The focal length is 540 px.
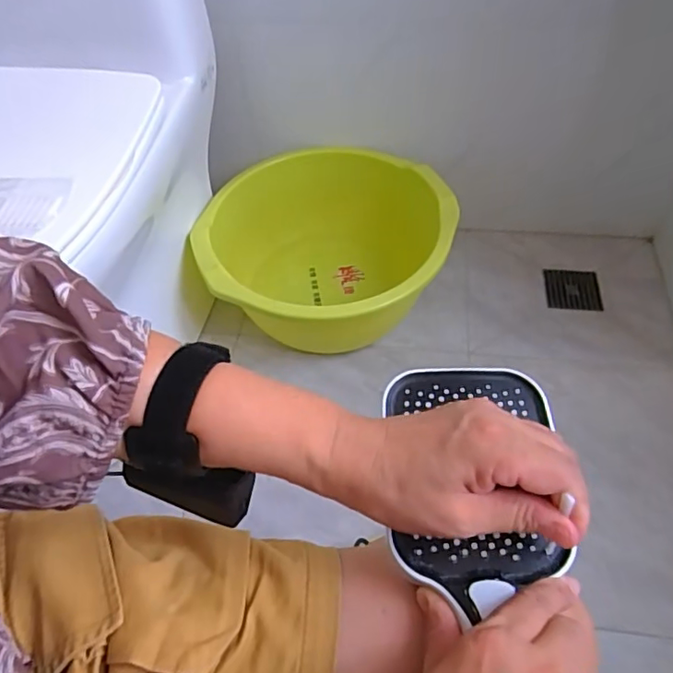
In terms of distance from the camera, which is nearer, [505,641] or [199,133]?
[505,641]

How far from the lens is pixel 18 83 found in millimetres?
711

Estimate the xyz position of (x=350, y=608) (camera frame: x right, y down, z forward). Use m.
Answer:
(0.008, 0.144, 0.288)

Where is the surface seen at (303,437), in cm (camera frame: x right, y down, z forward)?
(-1.5, 4.7, 25.6)

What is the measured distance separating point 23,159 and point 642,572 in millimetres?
994

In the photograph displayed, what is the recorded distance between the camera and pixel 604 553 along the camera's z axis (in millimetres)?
724

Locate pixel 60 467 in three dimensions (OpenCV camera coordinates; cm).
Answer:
(-12.6, 6.0, 24.9)

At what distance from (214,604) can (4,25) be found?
862 mm

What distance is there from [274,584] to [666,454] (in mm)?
738

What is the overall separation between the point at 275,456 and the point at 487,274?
85.8cm

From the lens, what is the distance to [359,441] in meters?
0.256

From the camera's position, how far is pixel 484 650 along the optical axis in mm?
215

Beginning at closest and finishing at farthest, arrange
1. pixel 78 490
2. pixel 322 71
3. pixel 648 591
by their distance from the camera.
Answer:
pixel 78 490, pixel 648 591, pixel 322 71

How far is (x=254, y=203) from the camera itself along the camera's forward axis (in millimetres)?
1049

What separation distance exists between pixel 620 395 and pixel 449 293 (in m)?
0.323

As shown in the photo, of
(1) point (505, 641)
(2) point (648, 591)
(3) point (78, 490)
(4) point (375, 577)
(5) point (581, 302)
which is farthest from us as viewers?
(5) point (581, 302)

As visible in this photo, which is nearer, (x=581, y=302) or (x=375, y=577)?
(x=375, y=577)

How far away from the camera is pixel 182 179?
806mm

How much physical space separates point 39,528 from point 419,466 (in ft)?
0.776

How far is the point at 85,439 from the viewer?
0.251 m

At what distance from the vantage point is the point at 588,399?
0.868 m

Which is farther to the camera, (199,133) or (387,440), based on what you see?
(199,133)

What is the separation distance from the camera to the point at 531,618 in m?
0.238
